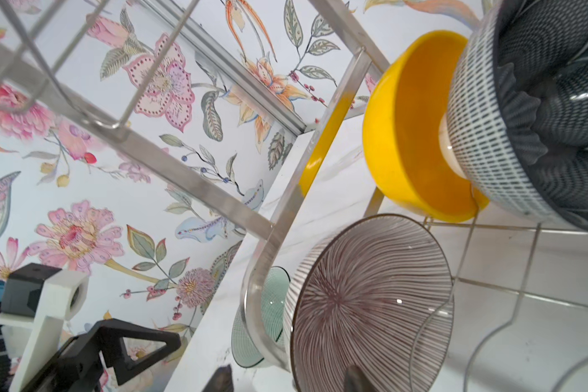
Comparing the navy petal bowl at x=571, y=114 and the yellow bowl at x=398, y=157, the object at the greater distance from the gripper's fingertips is the navy petal bowl.
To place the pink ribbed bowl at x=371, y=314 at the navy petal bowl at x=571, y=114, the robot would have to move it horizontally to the right in the image.
